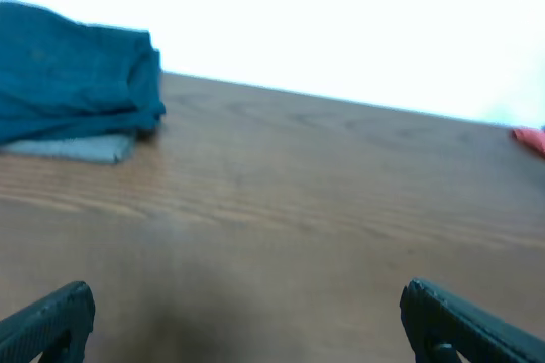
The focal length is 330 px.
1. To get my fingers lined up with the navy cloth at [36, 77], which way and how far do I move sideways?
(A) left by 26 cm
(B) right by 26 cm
A
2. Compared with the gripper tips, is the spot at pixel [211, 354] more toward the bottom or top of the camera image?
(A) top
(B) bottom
B
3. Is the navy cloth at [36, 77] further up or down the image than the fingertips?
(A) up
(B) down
A
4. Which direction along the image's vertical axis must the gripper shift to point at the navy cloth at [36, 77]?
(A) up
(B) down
A
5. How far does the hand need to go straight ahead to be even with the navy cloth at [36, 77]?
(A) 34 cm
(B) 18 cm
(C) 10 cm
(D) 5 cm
A
